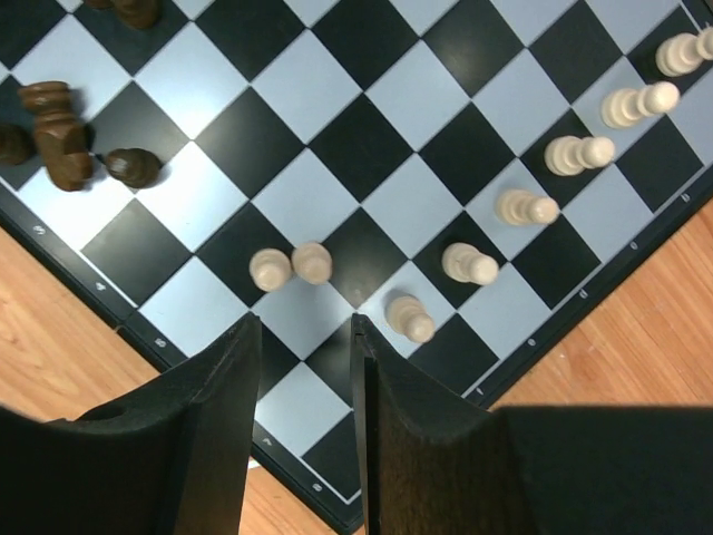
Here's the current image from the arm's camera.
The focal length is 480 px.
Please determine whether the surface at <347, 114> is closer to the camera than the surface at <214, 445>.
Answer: No.
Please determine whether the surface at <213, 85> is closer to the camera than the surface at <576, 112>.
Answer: Yes.
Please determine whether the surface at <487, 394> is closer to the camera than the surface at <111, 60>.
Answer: No.
